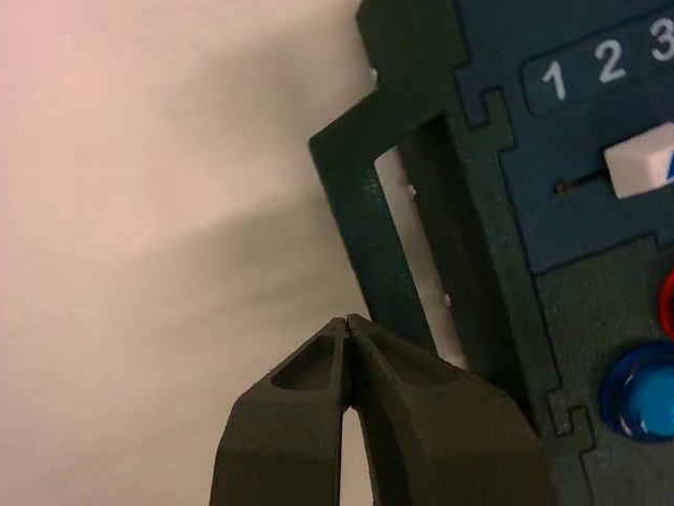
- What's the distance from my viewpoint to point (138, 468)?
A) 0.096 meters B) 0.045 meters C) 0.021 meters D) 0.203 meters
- D
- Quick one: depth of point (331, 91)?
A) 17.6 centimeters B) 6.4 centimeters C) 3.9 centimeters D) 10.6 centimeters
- A
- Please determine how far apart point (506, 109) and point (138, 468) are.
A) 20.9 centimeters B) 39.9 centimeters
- A
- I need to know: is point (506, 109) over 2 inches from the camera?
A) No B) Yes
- B
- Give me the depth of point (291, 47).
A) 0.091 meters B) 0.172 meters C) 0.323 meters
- B
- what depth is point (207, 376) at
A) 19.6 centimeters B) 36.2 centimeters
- A
